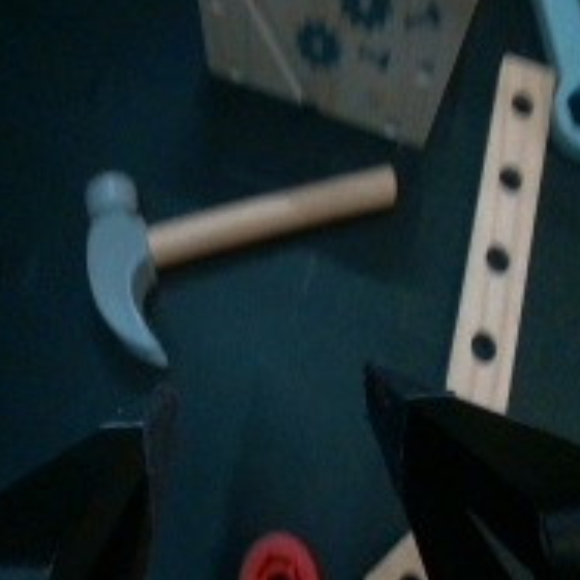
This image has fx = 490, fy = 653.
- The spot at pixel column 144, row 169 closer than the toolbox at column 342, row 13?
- no
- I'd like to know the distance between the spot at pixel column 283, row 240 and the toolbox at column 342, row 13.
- 68 mm
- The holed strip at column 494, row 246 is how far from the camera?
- 207 mm
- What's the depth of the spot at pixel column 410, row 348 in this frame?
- 198 mm
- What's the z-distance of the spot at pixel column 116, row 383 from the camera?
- 191 mm
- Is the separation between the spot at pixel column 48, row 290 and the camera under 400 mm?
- yes
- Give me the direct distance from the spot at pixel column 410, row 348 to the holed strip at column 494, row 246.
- 49 mm
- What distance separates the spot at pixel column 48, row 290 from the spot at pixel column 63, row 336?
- 17 mm
